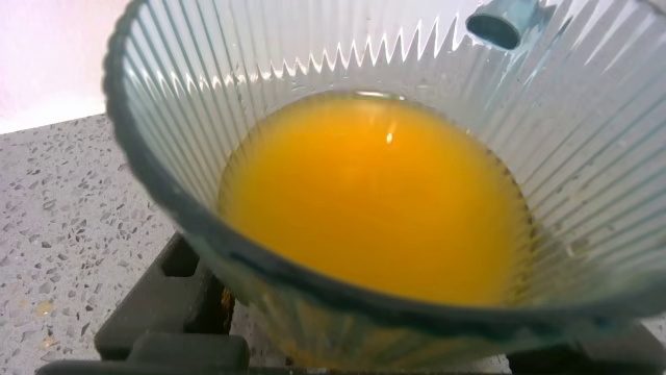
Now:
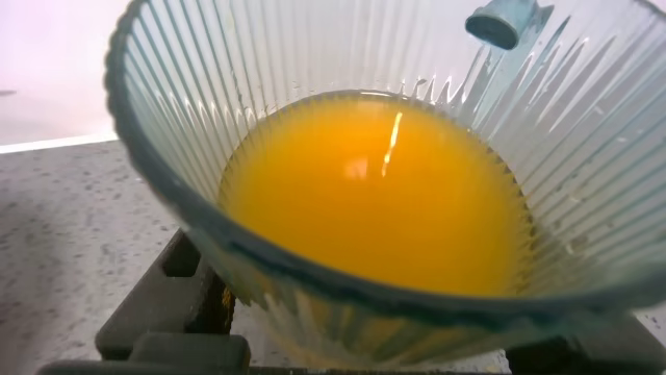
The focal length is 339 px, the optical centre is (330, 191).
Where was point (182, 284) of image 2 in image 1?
on the gripper
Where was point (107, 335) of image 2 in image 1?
on the gripper
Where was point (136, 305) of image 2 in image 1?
on the gripper
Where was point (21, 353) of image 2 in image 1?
out of view
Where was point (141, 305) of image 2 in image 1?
on the gripper
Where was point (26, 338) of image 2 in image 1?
out of view
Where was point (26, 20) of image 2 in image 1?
out of view
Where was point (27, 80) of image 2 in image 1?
out of view
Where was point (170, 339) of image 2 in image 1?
on the gripper
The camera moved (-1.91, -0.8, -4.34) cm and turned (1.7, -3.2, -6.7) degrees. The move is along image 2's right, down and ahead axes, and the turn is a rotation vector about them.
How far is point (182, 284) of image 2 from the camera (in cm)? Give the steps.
Same point in image 1: it moves with the camera, so can't triangulate
Depth by eye ~ 7.5 cm
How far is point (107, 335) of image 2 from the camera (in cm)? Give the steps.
Same point in image 1: it moves with the camera, so can't triangulate
Depth by eye ~ 6.3 cm
